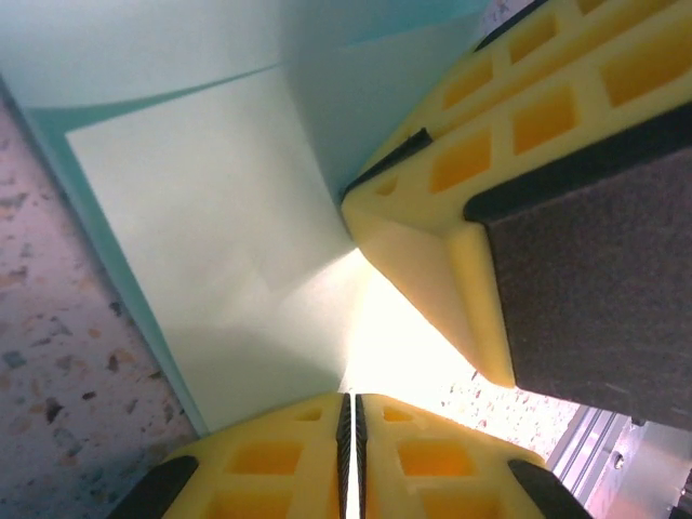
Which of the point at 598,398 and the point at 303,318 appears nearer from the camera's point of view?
the point at 598,398

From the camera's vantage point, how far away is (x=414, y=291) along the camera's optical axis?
0.232ft

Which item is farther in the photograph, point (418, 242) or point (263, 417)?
point (263, 417)

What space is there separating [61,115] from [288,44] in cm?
3.6

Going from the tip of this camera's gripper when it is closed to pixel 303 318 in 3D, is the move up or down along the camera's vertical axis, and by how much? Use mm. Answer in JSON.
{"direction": "up", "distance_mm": 23}

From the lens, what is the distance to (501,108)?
5.8 cm

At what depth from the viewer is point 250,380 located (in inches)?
3.05

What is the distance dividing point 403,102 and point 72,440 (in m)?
0.083

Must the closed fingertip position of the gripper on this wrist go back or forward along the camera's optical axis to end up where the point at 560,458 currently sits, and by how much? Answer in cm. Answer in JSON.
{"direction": "forward", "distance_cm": 11.8}

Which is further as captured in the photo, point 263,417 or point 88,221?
point 263,417

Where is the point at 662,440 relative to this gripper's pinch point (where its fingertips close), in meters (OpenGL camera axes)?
(0.305, -0.142, -0.311)

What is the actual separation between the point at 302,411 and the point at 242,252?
0.032m

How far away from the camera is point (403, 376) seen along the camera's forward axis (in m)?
0.109

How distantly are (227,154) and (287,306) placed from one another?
0.030m

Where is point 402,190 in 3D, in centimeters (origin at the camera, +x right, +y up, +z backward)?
(0.9, 1.0, -6.4)

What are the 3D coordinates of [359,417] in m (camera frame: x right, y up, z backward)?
(0.003, -0.030, -0.079)

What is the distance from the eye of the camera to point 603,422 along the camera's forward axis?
251mm

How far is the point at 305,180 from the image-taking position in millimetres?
76

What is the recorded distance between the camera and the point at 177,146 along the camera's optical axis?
0.199 feet

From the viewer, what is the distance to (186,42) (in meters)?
0.059

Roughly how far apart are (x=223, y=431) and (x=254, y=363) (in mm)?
12

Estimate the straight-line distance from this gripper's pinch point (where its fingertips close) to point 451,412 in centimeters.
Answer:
4.9

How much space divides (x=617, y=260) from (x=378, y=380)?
6.9cm

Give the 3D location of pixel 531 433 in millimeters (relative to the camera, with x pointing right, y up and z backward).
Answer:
(79, -74, -177)

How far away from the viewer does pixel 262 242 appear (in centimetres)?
7.3
